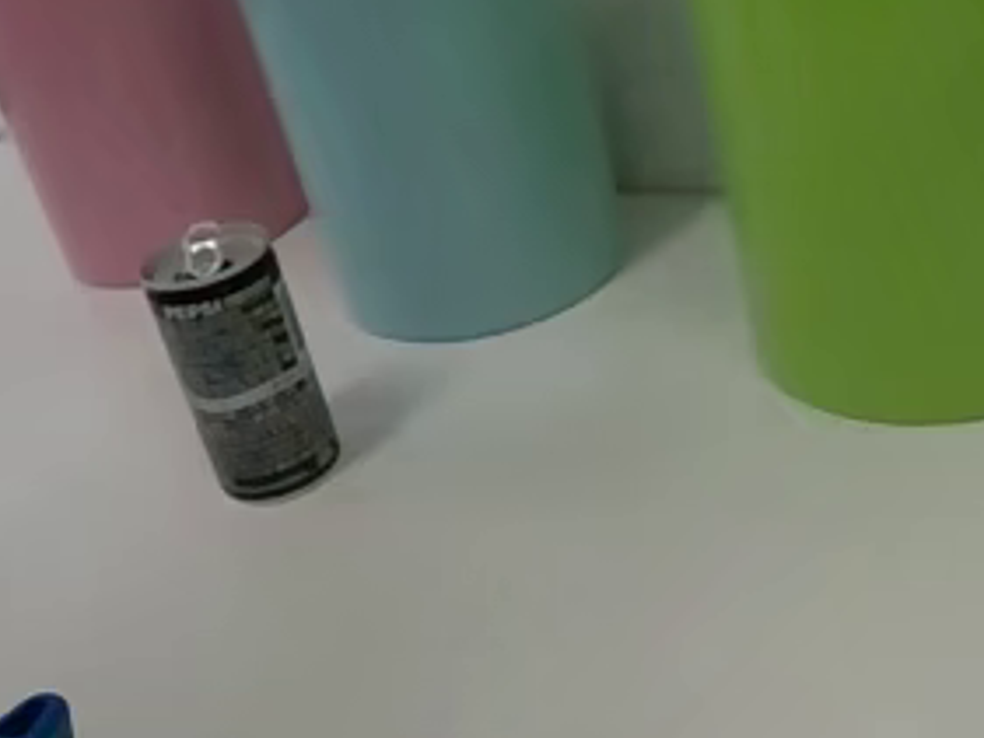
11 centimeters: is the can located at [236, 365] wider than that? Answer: No
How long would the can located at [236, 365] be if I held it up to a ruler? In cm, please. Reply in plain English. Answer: About 11.5 centimeters, I think.
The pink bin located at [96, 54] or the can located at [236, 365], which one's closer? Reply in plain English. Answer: The can, it seems.
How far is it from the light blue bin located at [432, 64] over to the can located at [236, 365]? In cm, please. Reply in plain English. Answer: Straight line: 15.7 centimeters.
